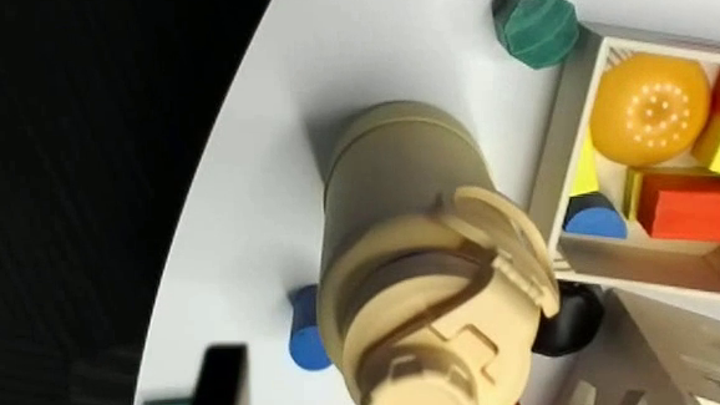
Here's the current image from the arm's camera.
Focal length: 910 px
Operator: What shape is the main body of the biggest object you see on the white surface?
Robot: A rounded cylinder
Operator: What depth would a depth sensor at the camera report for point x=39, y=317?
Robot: ~1.441 m
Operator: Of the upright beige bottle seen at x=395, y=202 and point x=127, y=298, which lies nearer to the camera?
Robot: the upright beige bottle seen at x=395, y=202
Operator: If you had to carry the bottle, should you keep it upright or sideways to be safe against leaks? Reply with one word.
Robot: Upright
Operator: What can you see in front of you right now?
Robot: A beige bottle stands on a white surface, with a compartmented box of colourful objects to its right and a few other small items around it.
